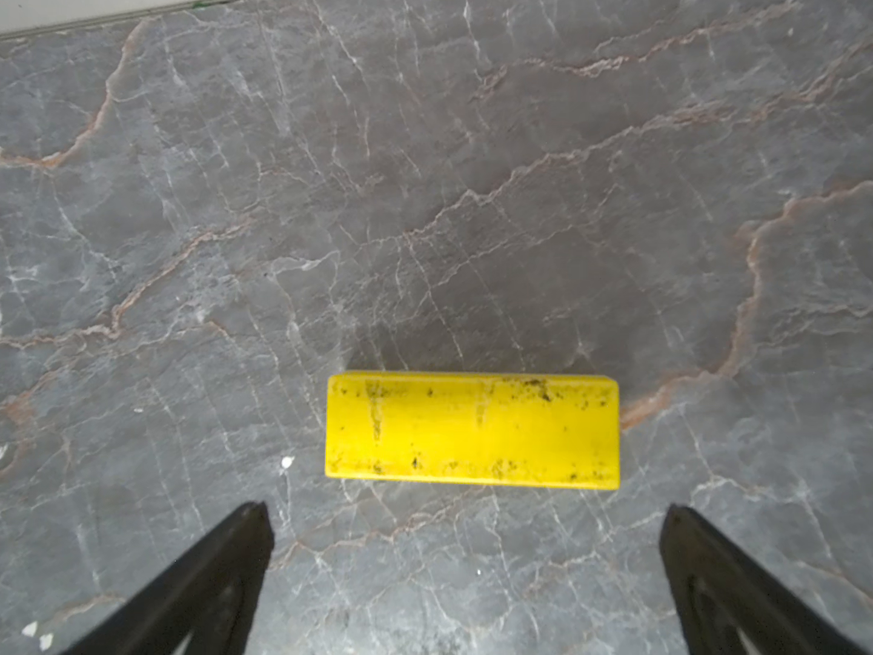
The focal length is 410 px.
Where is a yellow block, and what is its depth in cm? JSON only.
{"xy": [414, 426], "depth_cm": 12.6}
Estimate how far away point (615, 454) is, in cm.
12.0
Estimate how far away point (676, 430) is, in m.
0.134
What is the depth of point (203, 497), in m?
0.144
